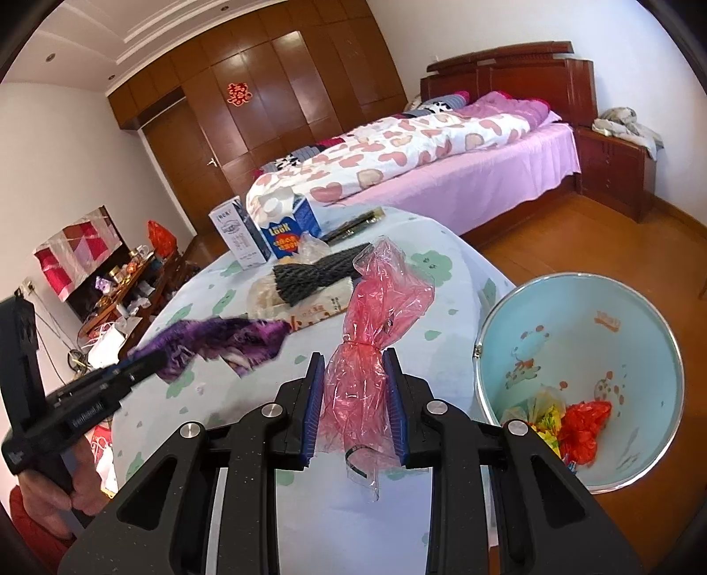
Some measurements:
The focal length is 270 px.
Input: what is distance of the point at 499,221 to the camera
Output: 47.2in.
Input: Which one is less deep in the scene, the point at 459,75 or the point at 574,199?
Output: The point at 574,199 is closest.
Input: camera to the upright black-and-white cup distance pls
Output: I don't see the upright black-and-white cup anywhere in the frame.
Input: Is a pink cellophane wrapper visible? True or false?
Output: True.
